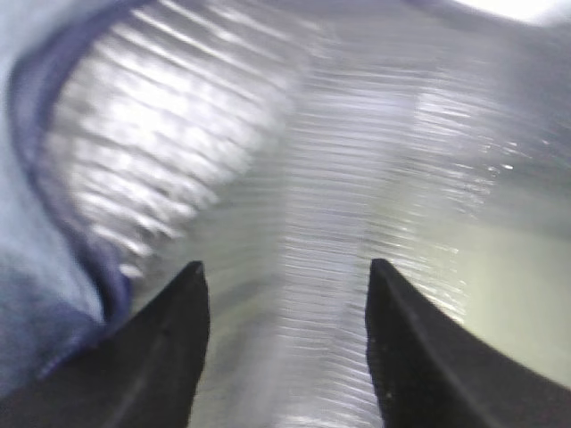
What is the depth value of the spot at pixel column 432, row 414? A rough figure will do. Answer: The camera is 71 millimeters from the spot at pixel column 432, row 414.
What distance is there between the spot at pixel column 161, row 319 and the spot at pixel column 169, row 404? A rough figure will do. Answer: roughly 16 millimeters
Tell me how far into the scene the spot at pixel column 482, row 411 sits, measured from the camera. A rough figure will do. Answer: It's roughly 58 millimeters from the lens.
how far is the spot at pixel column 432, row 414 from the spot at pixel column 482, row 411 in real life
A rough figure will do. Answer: Estimated: 15 millimeters.
